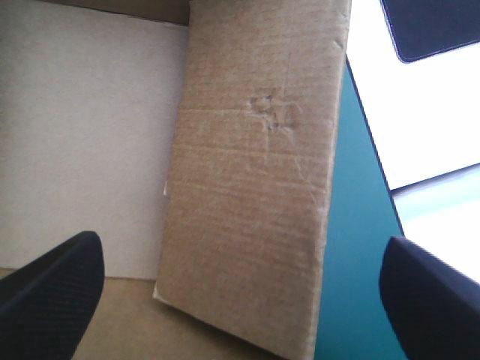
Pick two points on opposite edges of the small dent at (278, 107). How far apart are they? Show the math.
True span ≈ 1.6 cm
Edge pixels: (265, 120), (288, 99)
Span in the image = √((288 - 265)² + (120 - 99)²) = 31 px
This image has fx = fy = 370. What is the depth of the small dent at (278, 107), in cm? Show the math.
Distance = focal length · true span / span in the image = 370 · 1.6 / 31 = 19.1 cm
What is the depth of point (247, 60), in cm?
20.2
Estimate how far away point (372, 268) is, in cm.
26.2
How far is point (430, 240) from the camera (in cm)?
27.7
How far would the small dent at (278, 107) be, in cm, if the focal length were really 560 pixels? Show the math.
Distance = focal length · true span / span in the image = 560 · 1.6 / 31 = 28.9 cm
